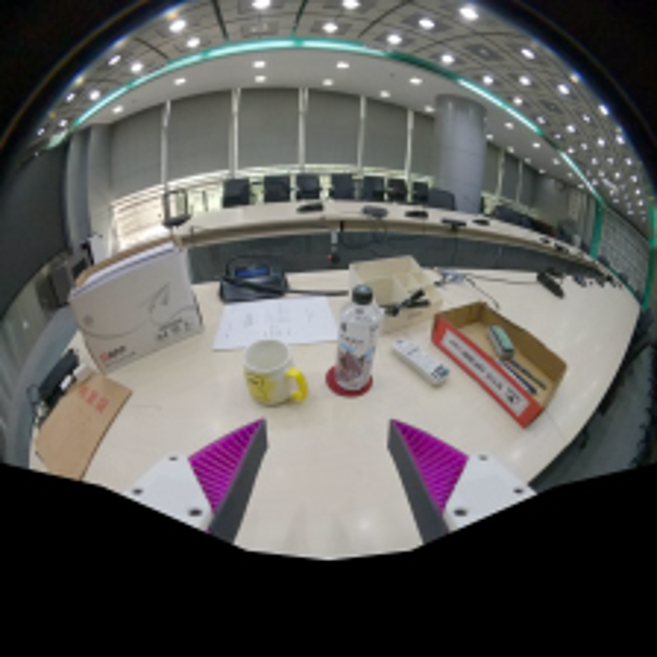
Determine whether the white box at (133, 303) is located at a distance greater than 10 inches from the camera. Yes.
Estimate depth: the surface at (415, 294). Approx. 23.1 inches.
I want to know how far the pale table at (324, 441) is from the surface at (274, 371). Approx. 5.4 inches.
I need to know if the pale table at (324, 441) is closer than 7 inches to the camera. No.
Which is closest to the camera between the dark bag at (253, 280) and the yellow mug at (271, 373)? The yellow mug.
Find the distance between the surface at (435, 121) and the camera. Approx. 127.0 inches.
